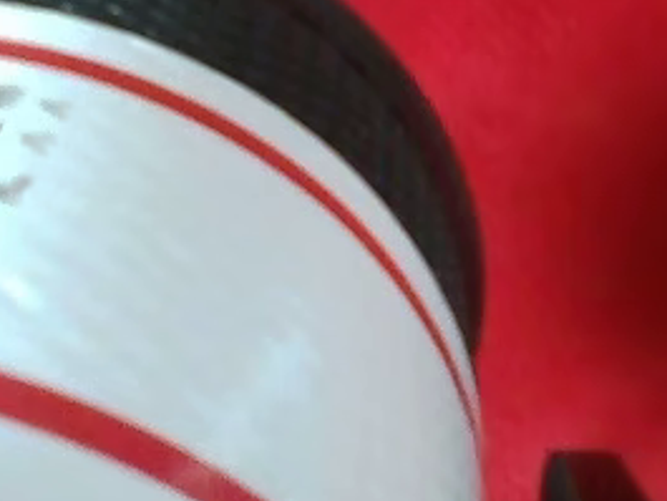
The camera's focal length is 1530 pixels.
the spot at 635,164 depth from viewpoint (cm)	29.1
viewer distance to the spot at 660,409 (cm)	30.9
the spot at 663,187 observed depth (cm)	29.2
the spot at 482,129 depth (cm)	29.4
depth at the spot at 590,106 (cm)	28.9
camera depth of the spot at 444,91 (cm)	29.3
